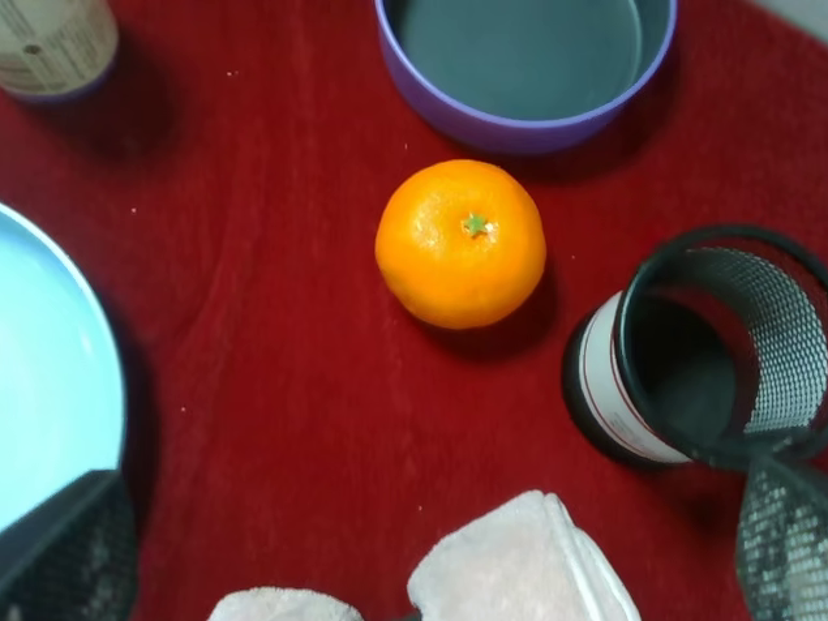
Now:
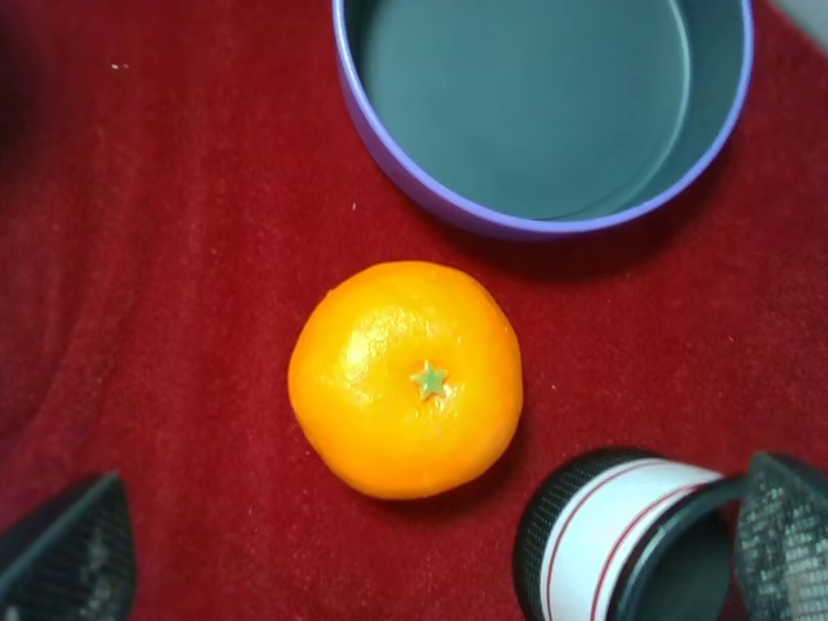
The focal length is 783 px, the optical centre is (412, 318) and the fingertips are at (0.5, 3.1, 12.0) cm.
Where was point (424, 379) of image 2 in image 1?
[470, 222]
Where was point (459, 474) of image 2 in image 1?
[508, 297]
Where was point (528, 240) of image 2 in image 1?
[537, 150]
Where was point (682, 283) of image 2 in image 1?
[661, 173]
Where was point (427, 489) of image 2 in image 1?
[485, 315]
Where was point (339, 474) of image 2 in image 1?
[418, 312]
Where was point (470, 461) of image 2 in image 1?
[513, 283]
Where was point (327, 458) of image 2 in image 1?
[408, 299]
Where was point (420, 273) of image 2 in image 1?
[458, 164]
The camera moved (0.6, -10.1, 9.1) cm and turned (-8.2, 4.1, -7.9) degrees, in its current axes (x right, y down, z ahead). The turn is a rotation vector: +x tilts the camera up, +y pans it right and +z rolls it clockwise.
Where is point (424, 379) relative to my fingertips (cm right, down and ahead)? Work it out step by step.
Same point in image 1: (470, 222)
Lens distortion: small
With the camera's turn undone = (470, 222) rotated by (8.2, -4.1, 7.9) degrees = (436, 112)
Shift in y = 112 - 379 = -267 px
Pixels from centre = 112 - 318 = -206 px
Depth = (focal length * move down - pixels from centre * move ahead) / shift = (783 * (-10.1) - (-206) * 9.1) / (-267) = (-7908.3 - (-1874.6)) / (-267) = -6033.7 / (-267) = 22.6 cm
Right of the camera = (x - centre x) * depth / focal length = (424 - 412) * 22.6 / 783 = 0.3 cm
Down from the camera = (y - centre y) * depth / focal length = (379 - 318) * 22.6 / 783 = 1.8 cm
From the fingertips = (right, down, depth) - fingertips = (0.3, 1.8, 22.6) - (0.5, 3.1, 12.0) = (-0.2, -1.3, 10.6) cm
Between the fingers? no
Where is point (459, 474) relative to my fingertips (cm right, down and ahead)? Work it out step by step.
Same point in image 1: (508, 297)
Lens distortion: small
With the camera's turn undone = (508, 297) rotated by (8.2, -4.1, 7.9) degrees = (462, 194)
Shift in y = 194 - 474 = -280 px
Pixels from centre = 194 - 318 = -124 px
Depth = (focal length * move down - pixels from centre * move ahead) / shift = (783 * (-10.1) - (-124) * 9.1) / (-280) = (-7908.3 - (-1128.4)) / (-280) = -6779.9 / (-280) = 24.2 cm
Right of the camera = (x - centre x) * depth / focal length = (459 - 412) * 24.2 / 783 = 1.5 cm
Down from the camera = (y - centre y) * depth / focal length = (474 - 318) * 24.2 / 783 = 4.8 cm
From the fingertips = (right, down, depth) - fingertips = (1.5, 4.8, 24.2) - (0.5, 3.1, 12.0) = (1.0, 1.7, 12.2) cm
Between the fingers? no
